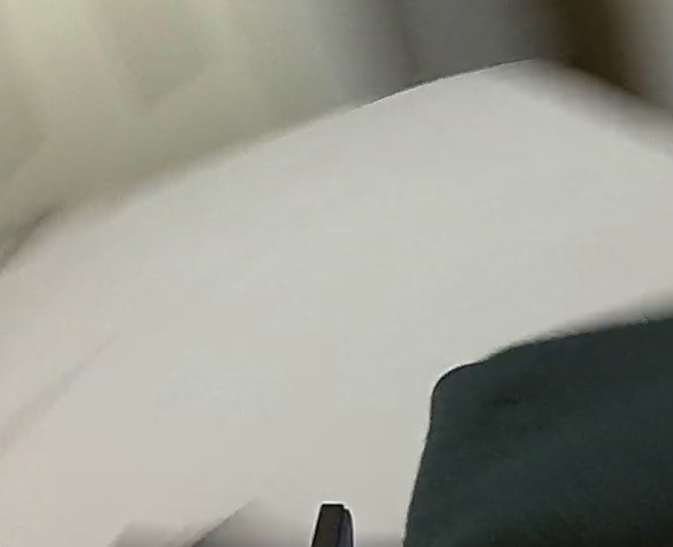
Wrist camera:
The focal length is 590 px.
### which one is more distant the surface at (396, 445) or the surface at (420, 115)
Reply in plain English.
The surface at (420, 115), I'd say.

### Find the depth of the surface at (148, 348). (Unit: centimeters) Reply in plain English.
I'd estimate 49.6 cm.

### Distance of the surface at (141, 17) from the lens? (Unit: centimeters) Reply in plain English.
Around 188.2 cm.

